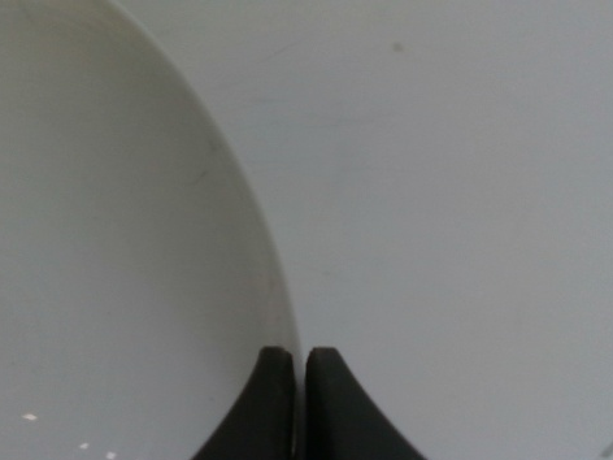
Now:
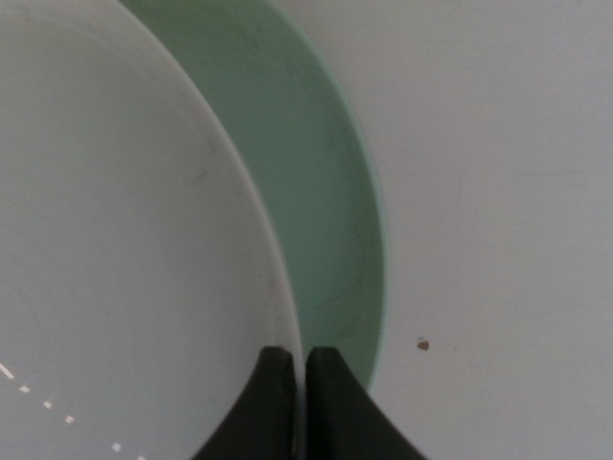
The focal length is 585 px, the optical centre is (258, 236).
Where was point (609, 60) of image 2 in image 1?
hidden
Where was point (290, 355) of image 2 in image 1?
on the gripper
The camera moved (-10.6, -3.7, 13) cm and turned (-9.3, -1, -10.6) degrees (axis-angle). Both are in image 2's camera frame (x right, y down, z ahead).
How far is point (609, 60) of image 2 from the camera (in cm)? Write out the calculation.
Same point in image 1: hidden, so can't triangulate
Depth by eye: about 15.1 cm
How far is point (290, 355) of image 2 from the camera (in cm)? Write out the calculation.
Same point in image 1: it moves with the camera, so can't triangulate
Depth by eye: about 11.4 cm
